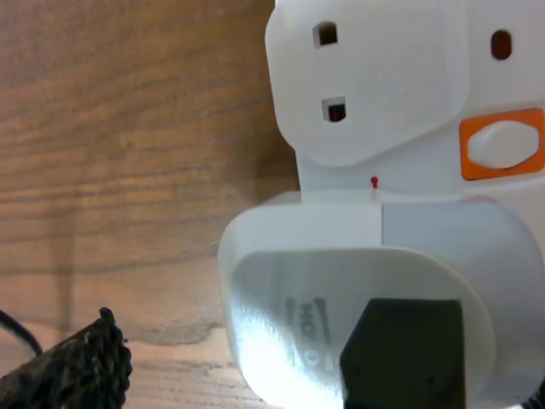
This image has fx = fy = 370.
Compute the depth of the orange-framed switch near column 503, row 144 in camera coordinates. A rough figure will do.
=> 0.08 meters
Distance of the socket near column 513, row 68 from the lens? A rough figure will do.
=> 0.08 meters
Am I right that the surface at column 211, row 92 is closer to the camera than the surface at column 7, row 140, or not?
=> yep
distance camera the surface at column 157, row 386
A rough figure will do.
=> 0.18 meters
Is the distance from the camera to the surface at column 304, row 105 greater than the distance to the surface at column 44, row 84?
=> nope
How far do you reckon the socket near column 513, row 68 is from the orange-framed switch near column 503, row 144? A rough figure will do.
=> 0.02 meters
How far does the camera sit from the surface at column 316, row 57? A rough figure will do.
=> 0.09 meters
